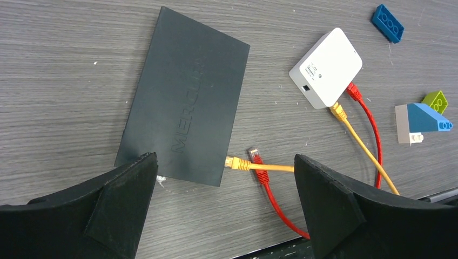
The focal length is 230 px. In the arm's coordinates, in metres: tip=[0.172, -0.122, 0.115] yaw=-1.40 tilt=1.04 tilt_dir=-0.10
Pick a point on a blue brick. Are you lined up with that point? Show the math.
Blue brick: pixel (426, 121)
Where the gripper would land if it went straight down: (191, 158)
Offset right in the image ≈ 0.357 m
Offset up in the image ≈ 0.053 m
Image right, in the arm's axes = (cos(yaw), sin(yaw)) = (cos(-1.40), sin(-1.40)) = (0.170, -0.985)
Image up, in the arm's axes = (-sin(yaw), cos(yaw)) = (0.985, 0.170)
Move = offset right × image right + offset up × image up = 0.357 × (0.170, -0.985) + 0.053 × (0.985, 0.170) = (0.113, -0.343) m
New position = tip + move = (0.172, -0.122) + (0.113, -0.343) = (0.285, -0.465) m
Length of the move = √(0.113² + (-0.343)²) = 0.361 m
Lined up (within 0.02 m)? 0.361 ≥ 0.02, so no
